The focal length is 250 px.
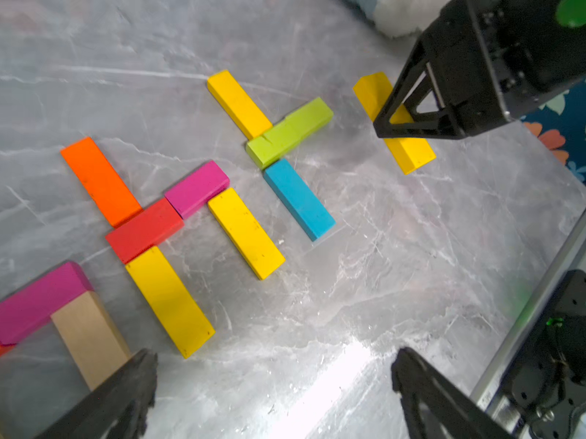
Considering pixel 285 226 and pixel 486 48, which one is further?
pixel 285 226

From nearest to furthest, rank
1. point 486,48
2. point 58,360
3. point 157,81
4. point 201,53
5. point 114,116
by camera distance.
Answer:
point 486,48, point 58,360, point 114,116, point 157,81, point 201,53

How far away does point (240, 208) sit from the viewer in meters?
0.247

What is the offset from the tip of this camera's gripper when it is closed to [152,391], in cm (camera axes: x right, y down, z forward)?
(-3.8, -0.2, -2.3)

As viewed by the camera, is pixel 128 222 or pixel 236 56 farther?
pixel 236 56

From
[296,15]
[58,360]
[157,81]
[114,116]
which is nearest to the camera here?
[58,360]

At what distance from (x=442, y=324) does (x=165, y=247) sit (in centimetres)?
30.0

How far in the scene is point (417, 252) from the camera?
0.297m

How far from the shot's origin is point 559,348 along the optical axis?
0.272m

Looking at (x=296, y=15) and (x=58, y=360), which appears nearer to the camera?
(x=58, y=360)

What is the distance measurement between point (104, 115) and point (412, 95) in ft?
1.031

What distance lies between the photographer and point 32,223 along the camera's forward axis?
210 mm

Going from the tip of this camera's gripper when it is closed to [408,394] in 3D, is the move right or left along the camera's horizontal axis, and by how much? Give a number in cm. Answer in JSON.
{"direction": "right", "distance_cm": 4.6}

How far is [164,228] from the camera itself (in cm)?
22.3

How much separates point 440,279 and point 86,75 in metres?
0.463

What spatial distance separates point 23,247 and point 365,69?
0.457 meters

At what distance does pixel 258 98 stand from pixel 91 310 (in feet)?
0.906

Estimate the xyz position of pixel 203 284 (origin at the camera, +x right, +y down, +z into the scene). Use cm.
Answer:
(-8.5, 5.8, 22.9)

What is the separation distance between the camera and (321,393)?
0.734 feet

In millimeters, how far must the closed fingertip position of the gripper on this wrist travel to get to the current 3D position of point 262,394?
151

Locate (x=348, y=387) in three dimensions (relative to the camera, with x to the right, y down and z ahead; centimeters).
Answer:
(5.1, 14.7, 23.1)

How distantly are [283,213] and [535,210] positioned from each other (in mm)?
370

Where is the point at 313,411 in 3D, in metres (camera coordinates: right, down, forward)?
(0.017, 0.159, 0.218)

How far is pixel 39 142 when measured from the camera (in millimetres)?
234

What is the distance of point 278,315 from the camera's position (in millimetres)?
236

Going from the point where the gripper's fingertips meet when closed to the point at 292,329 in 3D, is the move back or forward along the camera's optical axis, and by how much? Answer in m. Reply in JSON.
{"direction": "forward", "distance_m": 0.140}

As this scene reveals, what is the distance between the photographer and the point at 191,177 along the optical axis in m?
0.245
